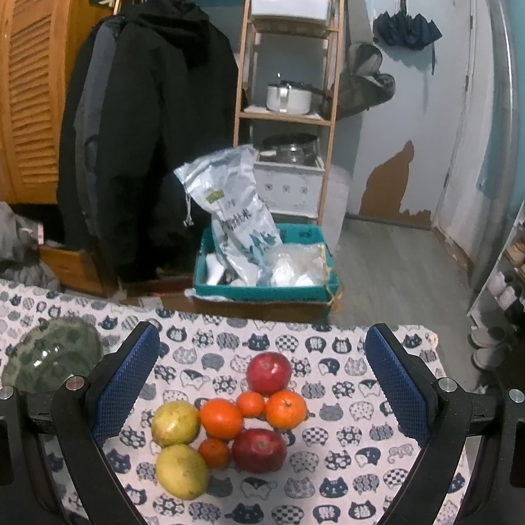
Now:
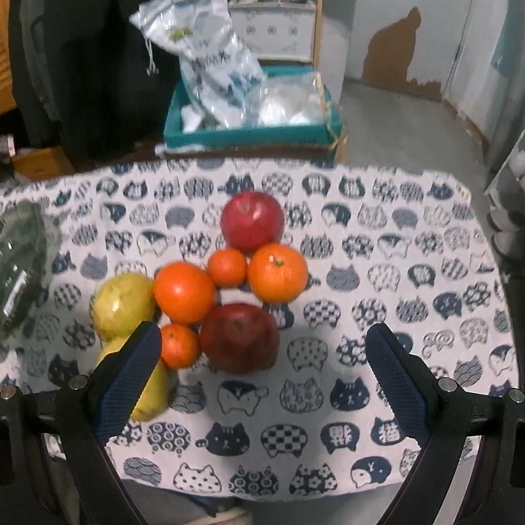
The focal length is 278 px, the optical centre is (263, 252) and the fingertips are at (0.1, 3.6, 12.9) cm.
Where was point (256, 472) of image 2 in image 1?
out of view
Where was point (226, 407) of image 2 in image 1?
[248, 493]
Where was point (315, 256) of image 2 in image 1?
[312, 397]
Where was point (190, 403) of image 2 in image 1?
[221, 491]
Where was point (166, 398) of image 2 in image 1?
[203, 485]
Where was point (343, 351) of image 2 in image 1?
[329, 460]
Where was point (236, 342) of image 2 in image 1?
[259, 453]
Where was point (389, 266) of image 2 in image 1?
[365, 403]
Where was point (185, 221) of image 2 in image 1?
[217, 366]
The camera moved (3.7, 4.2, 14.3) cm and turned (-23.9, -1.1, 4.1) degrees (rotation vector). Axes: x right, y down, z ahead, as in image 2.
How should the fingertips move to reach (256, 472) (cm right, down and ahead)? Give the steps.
Same point in image 1: out of view, so can't triangulate
Depth by eye ≈ 18.1 cm
Right of the camera ≈ -0.6 cm
Down from the camera ≈ 18.7 cm
Offset = (right, down, depth) − fingertips = (-0.6, 18.7, 18.1) − (0.1, 3.6, 12.9) = (-0.7, 15.1, 5.2) cm
Between the fingers? no
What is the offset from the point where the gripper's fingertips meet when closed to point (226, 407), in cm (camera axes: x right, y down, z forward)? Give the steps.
Same point in image 1: (248, 493)
Lens distortion: too large to triangulate
Depth by eye ≈ 22.7 cm
Right of the camera ≈ -3.4 cm
Down from the camera ≈ 14.3 cm
Offset = (right, down, depth) − fingertips = (-3.4, 14.3, 22.7) − (0.1, 3.6, 12.9) = (-3.5, 10.7, 9.8) cm
Between the fingers? no
